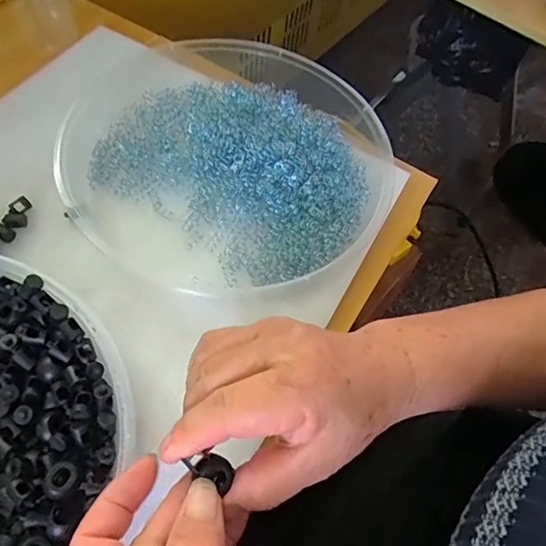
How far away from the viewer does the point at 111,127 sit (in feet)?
1.283

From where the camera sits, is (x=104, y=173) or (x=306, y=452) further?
(x=104, y=173)

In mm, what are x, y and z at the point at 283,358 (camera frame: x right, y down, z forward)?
(4, 36, 200)

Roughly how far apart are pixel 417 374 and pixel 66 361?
190mm

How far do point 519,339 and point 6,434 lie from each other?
11.34 inches

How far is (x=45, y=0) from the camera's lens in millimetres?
470

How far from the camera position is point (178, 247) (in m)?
0.340

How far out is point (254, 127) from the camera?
0.398 meters

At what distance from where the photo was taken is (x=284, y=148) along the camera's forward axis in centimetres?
38.2

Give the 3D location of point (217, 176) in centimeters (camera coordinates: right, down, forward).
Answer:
(-4.3, -7.5, 36.8)

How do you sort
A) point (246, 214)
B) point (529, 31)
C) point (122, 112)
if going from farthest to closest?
point (529, 31), point (122, 112), point (246, 214)

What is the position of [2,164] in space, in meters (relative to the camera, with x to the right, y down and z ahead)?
(-0.205, -0.083, 0.359)

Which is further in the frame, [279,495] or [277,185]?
[277,185]

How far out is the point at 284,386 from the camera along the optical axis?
19.2 cm

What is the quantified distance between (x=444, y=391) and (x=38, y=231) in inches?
11.43

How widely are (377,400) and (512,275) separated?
1.154 m

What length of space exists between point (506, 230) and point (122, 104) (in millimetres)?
1205

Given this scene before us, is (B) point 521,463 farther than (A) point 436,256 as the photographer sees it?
No

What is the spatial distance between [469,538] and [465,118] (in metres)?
1.798

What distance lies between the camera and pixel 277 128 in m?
0.401

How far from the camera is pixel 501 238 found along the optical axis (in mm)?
1296

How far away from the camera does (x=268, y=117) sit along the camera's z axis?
0.411 metres

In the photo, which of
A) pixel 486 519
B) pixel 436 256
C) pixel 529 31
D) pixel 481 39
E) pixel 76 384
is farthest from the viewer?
pixel 436 256
